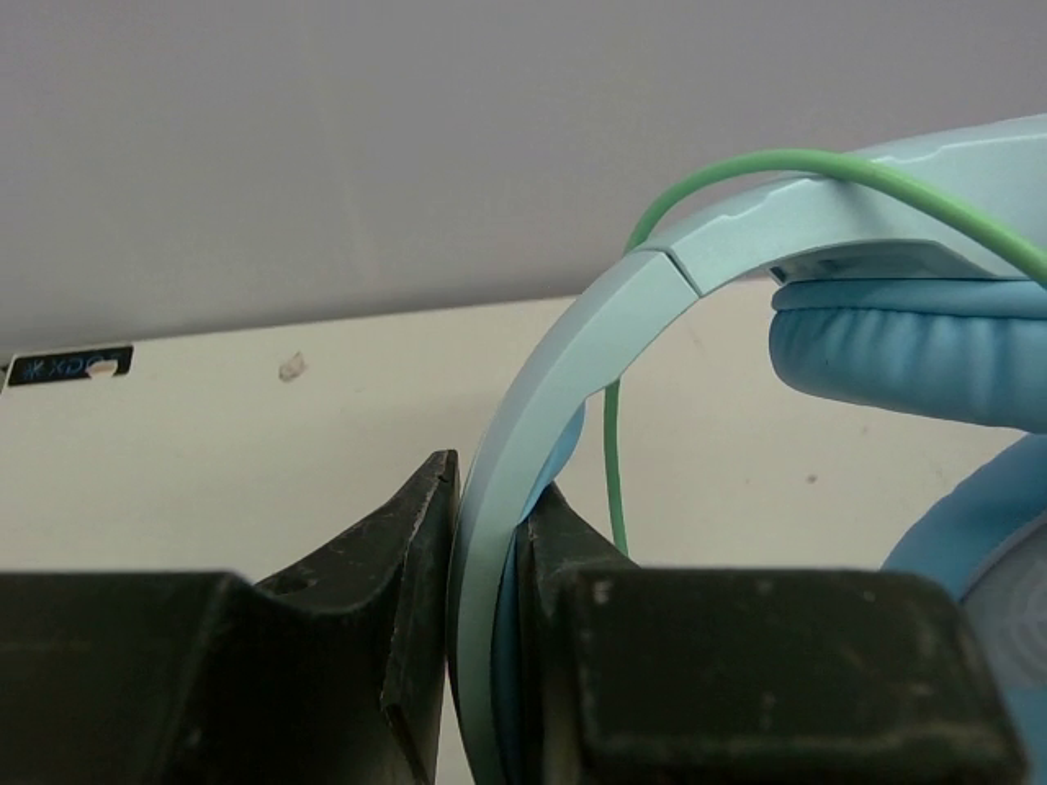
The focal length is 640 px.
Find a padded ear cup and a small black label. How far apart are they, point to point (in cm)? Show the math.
Padded ear cup: pixel (946, 350), depth ≈ 10.5 cm
Small black label: pixel (38, 368), depth ≈ 59.9 cm
Gap across the image ≈ 51.8 cm
Depth gap = 59.9 − 10.5 = 49.4 cm
Total distance = √(gap across the image² + depth gap²) = √(51.8² + 49.4²) = 71.6 cm
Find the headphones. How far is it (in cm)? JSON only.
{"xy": [910, 301], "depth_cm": 10.9}
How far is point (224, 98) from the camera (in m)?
0.427
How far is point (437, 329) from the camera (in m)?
0.617
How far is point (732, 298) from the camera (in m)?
0.636
